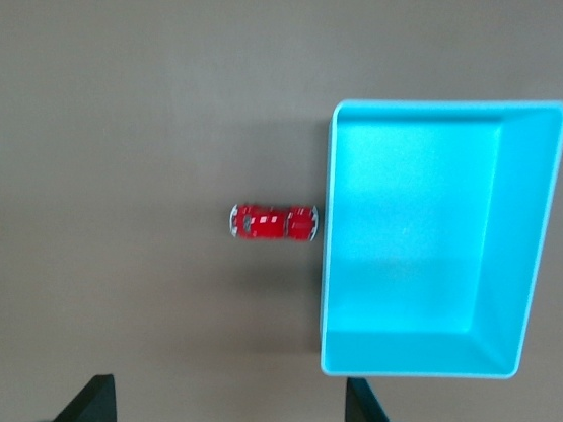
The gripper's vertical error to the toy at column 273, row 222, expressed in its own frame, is 4.8 cm up.
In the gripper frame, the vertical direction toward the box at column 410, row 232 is up.
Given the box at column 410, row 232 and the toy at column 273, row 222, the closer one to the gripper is the toy.
